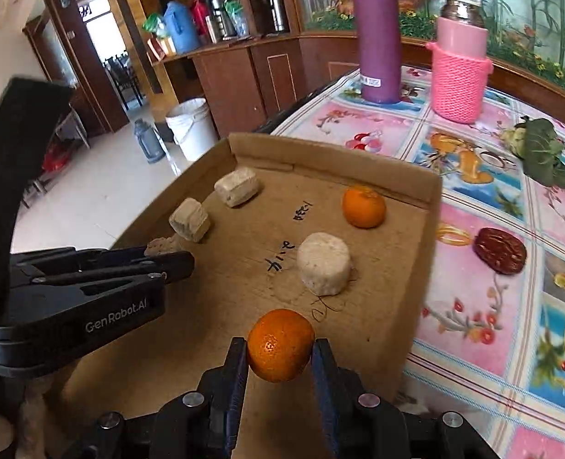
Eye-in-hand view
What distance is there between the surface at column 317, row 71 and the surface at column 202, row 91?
Roughly 1.01 m
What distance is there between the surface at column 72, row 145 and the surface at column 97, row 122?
Roughly 0.53 m
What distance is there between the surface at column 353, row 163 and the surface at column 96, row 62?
Roughly 3.76 m
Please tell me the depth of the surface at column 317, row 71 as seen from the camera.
Roughly 1.24 m
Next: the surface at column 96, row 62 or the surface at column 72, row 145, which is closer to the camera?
The surface at column 96, row 62
